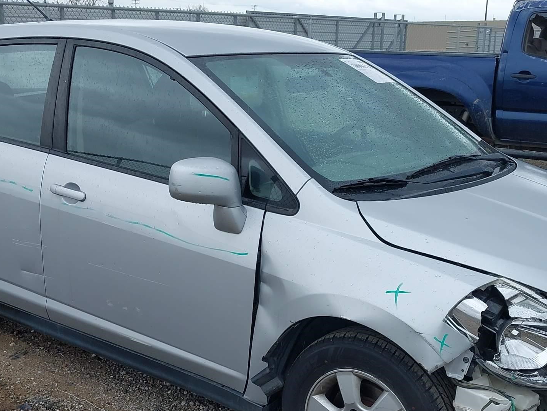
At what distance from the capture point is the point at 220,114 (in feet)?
10.4

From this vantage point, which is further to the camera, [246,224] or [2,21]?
[2,21]

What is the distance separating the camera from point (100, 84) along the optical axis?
3.64m

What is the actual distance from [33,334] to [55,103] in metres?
1.66

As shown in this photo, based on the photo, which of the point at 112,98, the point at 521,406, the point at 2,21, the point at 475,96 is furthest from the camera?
the point at 2,21

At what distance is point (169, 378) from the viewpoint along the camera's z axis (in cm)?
340

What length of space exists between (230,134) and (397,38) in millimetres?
19563

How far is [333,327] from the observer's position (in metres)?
2.92

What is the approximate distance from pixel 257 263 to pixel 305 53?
139 cm

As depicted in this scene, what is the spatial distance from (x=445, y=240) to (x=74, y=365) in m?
2.47

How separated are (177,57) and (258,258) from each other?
3.29 ft

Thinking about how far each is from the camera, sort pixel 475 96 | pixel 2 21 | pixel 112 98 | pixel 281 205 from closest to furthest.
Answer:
pixel 281 205
pixel 112 98
pixel 475 96
pixel 2 21

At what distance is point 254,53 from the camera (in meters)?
3.63

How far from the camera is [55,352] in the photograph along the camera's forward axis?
446 centimetres

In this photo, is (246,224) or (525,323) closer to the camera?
(525,323)

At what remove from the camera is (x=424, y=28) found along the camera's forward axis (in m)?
28.0

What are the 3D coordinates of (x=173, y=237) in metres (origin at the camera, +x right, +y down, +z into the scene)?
(-0.41, 0.14, 3.17)

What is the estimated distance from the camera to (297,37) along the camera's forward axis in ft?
13.6

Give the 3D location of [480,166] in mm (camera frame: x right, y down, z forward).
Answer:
(979, -182, 3589)

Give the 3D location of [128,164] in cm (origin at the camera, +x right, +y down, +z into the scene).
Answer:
(-64, -18, 343)

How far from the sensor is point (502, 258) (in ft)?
8.64

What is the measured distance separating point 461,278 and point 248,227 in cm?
86
